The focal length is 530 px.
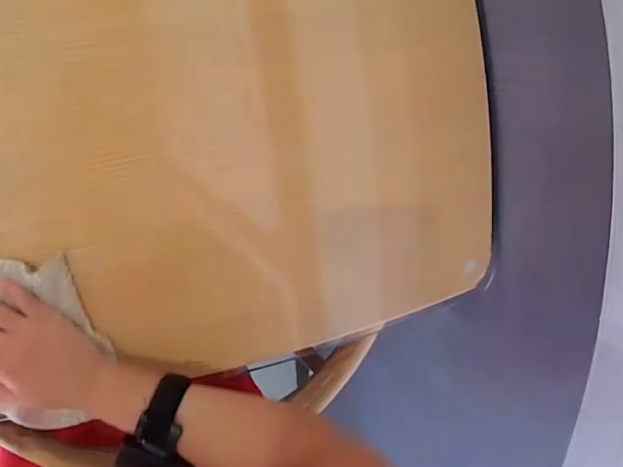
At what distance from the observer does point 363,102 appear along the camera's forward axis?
83.5cm

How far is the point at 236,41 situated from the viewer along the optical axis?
3.578 ft

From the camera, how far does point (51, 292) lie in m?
0.393

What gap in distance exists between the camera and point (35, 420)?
40.8 centimetres
